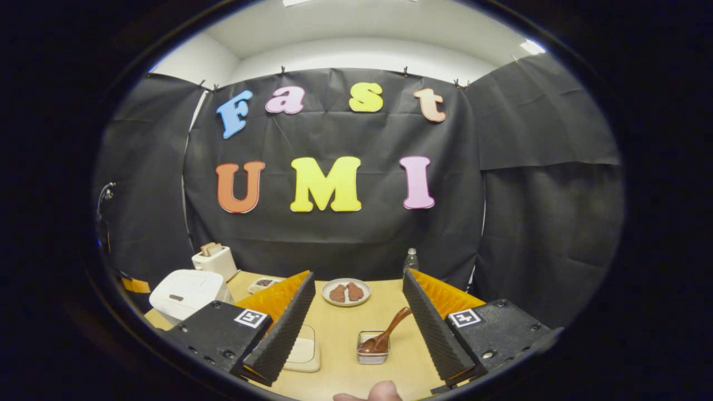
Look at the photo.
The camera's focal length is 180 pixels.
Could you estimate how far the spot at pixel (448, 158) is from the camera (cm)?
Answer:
95 cm
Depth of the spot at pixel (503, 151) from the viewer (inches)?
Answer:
29 in
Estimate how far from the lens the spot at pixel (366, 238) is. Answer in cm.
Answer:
90 cm
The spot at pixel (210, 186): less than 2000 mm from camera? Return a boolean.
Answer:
true
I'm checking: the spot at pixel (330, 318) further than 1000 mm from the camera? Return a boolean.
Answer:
false
